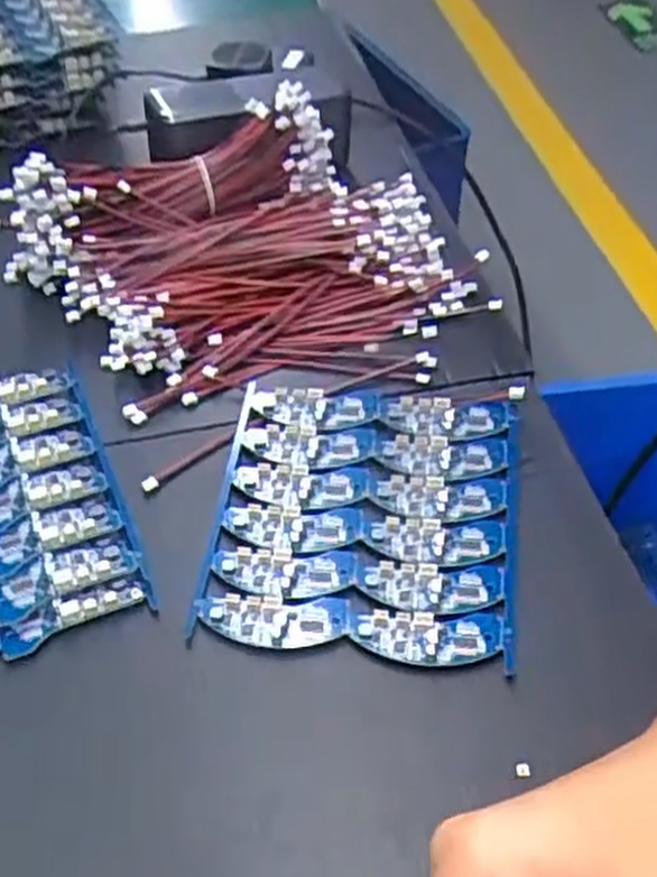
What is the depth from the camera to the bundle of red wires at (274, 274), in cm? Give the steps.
Opposite edges: (20, 281), (413, 175)
Actual size across the line of sight: about 23.5 cm
Apparent size = sqrt((413 - 20)^2 + (281 - 175)^2) = 407 px
Focal length: about 890 px
Distance = focal length * actual size / apparent size = 890 * 23.5 / 407 = 51.4 cm
